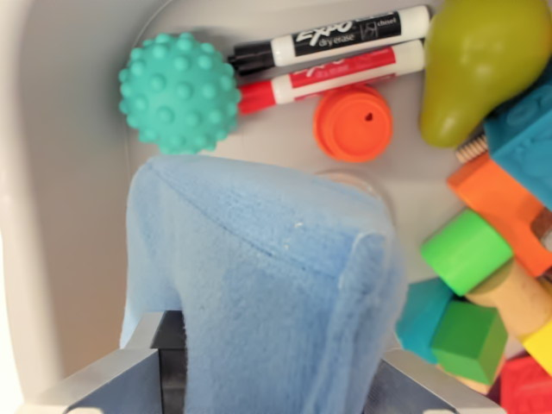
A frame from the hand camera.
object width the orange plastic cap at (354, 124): 5cm
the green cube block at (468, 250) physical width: 5cm
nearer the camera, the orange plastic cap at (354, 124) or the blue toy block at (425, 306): the orange plastic cap
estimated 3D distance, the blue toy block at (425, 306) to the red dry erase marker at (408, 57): 17cm
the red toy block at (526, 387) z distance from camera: 32cm
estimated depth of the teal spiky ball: 23cm
